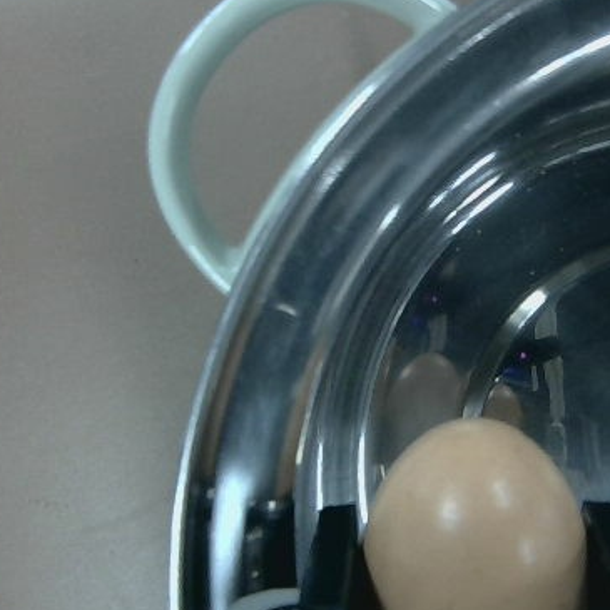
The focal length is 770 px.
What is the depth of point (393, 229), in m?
0.166
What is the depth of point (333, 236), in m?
0.152
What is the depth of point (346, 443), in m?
0.188
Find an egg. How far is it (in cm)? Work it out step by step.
Pixel: (475, 530)
Edges: (365, 545), (584, 545)
Size in pixels = 584 - 365 = 219 px
Physical size ~ 3.9 cm
Depth = focal length * physical size / size in pixels = 770 * 3.9 / 219 = 13.7 cm
